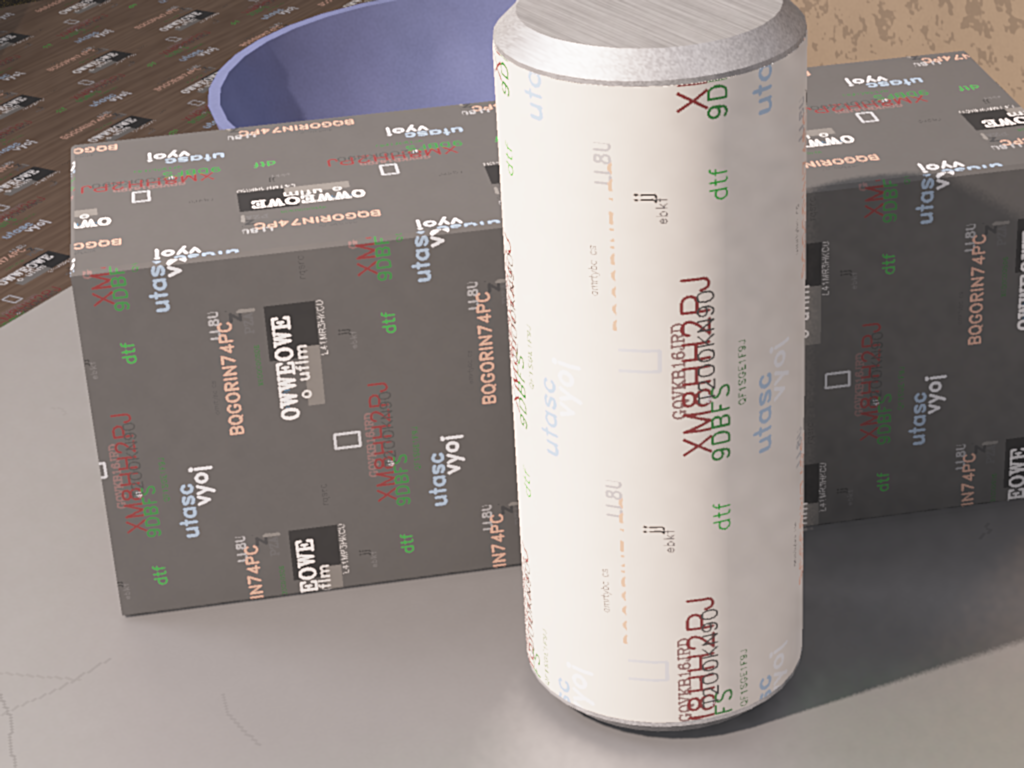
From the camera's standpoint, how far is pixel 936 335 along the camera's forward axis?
1.583 ft

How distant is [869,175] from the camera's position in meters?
0.467

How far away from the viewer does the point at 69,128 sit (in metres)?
2.540

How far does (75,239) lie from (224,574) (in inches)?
2.97

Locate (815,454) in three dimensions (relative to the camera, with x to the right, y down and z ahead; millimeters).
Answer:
(63, 15, 491)

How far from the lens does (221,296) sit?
1.485 feet

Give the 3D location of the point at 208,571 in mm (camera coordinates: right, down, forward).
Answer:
(-62, 38, 480)

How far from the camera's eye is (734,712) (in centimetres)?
43.4

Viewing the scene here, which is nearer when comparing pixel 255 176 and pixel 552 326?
pixel 552 326

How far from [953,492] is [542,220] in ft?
0.485

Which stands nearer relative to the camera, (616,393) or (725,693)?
(616,393)

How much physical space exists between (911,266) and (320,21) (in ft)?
0.801

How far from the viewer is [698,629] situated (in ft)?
1.388

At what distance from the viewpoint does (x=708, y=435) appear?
0.405m

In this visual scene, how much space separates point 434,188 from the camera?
1.550 feet

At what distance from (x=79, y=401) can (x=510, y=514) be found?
5.31 inches

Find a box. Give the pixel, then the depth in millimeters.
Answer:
(380, 338), 462 millimeters
